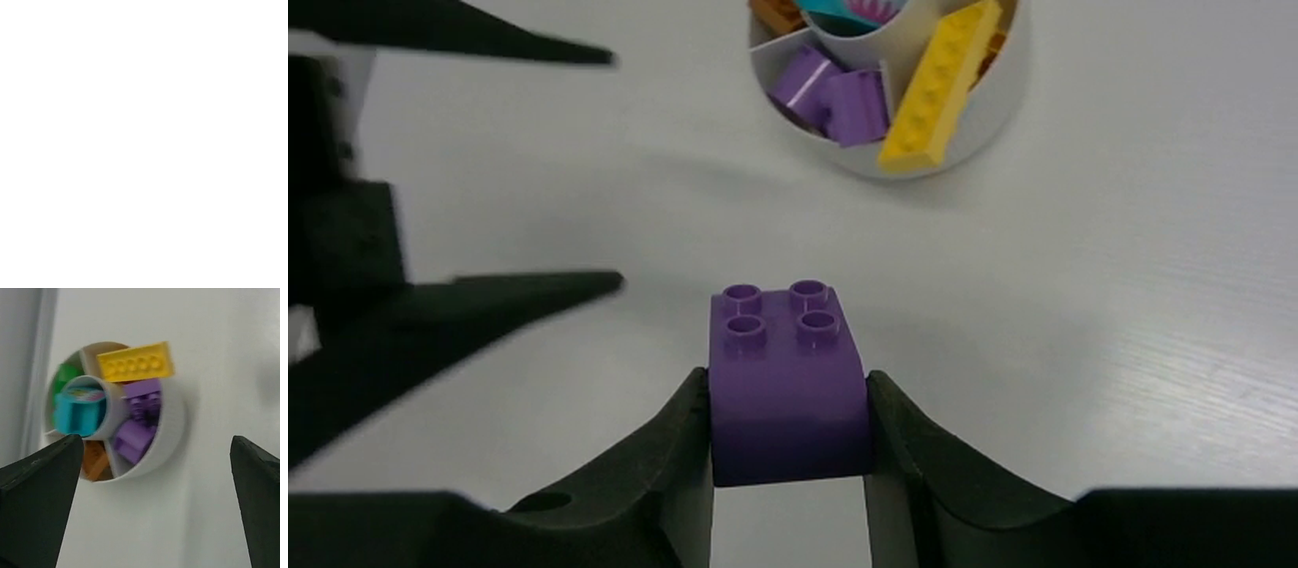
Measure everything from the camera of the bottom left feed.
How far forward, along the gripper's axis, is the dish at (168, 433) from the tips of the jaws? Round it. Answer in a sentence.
The forward distance from the fingertips along the approach axis to the dish at (168, 433) is 0.09 m.
